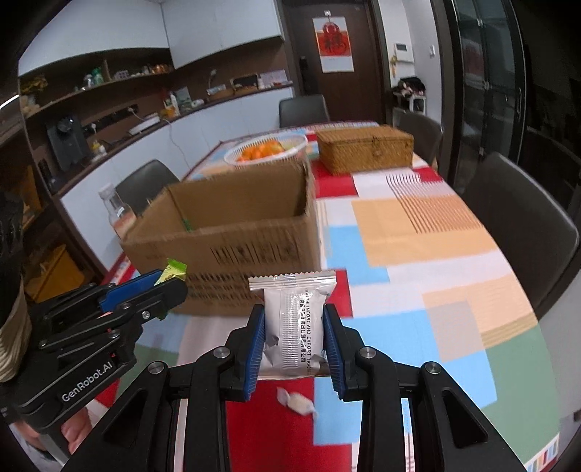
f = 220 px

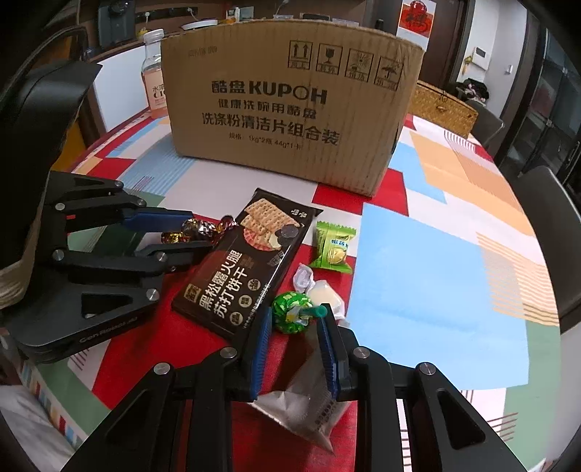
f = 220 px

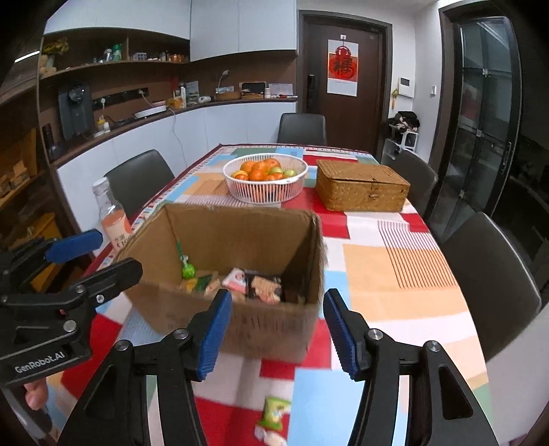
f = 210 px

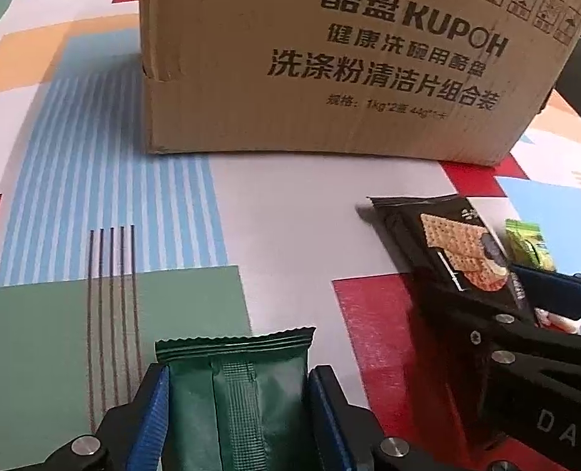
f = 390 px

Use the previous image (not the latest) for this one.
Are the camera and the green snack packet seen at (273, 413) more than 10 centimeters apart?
Yep

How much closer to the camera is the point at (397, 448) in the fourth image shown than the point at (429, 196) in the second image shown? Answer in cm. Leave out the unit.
15.2

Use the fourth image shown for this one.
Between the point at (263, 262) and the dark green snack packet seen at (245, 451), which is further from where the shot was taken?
point at (263, 262)

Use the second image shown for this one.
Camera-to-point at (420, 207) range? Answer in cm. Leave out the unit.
21.0

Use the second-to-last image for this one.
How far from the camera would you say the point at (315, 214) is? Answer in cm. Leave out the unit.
26.3

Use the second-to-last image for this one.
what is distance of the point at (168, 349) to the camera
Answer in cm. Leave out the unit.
6.5

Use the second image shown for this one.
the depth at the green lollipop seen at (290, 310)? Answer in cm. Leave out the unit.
11.4

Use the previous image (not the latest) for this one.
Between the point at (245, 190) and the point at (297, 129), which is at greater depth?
point at (297, 129)

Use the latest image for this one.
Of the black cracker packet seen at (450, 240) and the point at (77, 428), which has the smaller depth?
point at (77, 428)

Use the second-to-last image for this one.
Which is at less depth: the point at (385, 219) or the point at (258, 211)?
point at (258, 211)

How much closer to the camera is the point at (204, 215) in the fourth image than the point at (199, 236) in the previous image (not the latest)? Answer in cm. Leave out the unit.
15.0

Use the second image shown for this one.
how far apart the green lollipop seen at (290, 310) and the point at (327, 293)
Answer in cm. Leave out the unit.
3.3

